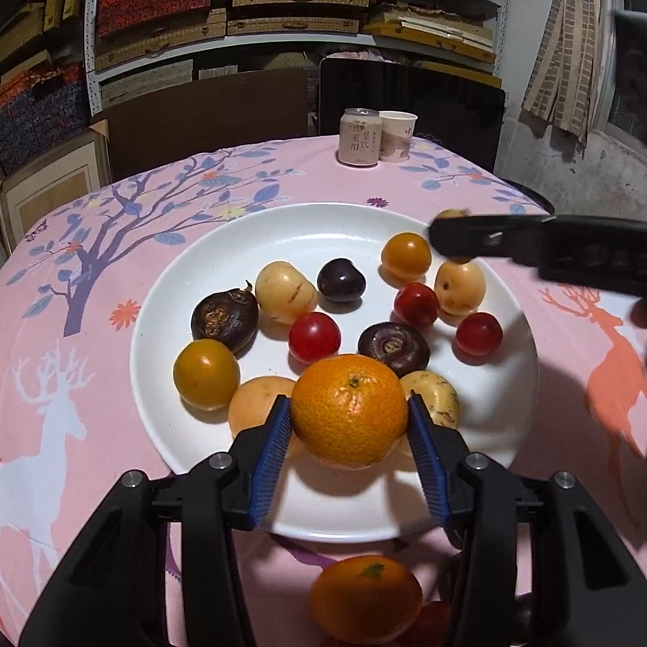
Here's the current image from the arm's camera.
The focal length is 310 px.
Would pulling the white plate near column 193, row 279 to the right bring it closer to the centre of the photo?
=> Yes
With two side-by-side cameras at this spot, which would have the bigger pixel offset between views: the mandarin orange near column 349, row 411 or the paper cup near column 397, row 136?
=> The mandarin orange
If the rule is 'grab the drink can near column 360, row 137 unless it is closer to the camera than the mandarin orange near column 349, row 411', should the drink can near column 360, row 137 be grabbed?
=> Yes
